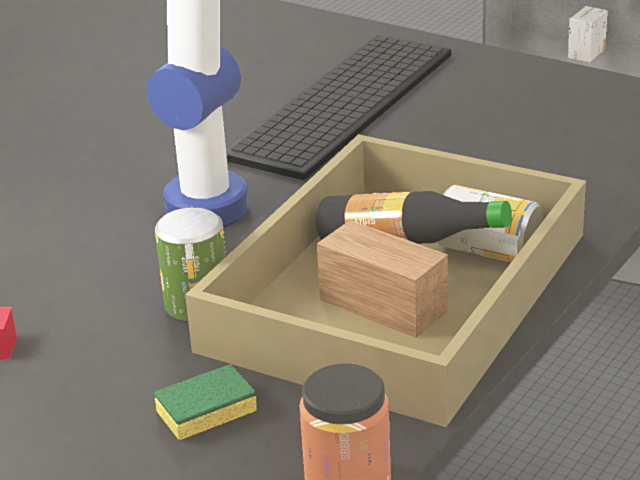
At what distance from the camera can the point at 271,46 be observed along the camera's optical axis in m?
2.21

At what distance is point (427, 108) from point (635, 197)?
36.7 centimetres

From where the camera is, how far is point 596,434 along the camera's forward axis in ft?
7.65

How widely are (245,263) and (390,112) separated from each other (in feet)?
1.69

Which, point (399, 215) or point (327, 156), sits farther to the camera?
point (327, 156)

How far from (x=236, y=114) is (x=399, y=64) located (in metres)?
0.26

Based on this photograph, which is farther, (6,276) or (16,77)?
(16,77)

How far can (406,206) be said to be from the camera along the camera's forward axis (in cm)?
158.8

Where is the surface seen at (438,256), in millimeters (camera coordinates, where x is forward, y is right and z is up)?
(1518, 128, -18)

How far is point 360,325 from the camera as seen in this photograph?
1.54 metres

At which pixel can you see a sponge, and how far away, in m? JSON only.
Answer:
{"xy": [205, 401], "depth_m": 1.405}

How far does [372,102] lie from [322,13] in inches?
15.13

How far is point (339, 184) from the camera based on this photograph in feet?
5.68

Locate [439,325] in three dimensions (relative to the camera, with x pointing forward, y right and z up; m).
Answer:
(1.538, 0.131, -0.093)

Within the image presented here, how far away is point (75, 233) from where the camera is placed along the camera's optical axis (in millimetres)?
1750

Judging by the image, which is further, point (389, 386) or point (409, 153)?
point (409, 153)

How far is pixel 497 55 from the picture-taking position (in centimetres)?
214.4

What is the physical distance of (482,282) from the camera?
1606mm

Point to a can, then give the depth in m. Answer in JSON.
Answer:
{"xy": [187, 253], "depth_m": 1.518}
